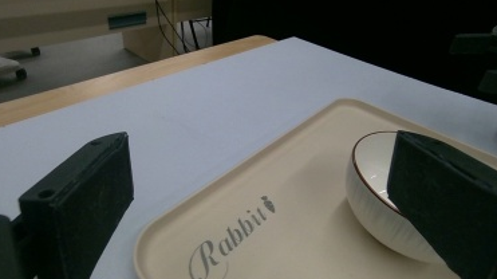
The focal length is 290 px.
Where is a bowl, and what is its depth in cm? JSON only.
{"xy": [390, 227], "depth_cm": 20.0}
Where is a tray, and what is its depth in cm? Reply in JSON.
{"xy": [265, 231], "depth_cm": 24.5}
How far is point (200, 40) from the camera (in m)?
2.033
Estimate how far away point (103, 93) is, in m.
0.438
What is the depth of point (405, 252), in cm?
20.8
